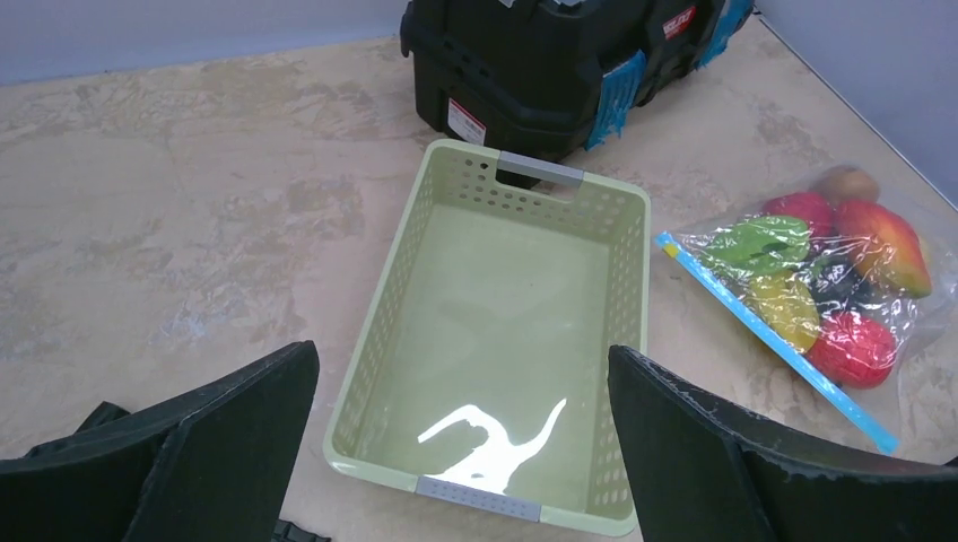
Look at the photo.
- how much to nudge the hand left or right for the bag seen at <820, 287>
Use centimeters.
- About 32.5 cm right, I think.
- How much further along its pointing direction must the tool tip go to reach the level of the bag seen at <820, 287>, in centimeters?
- Approximately 21.5 cm.
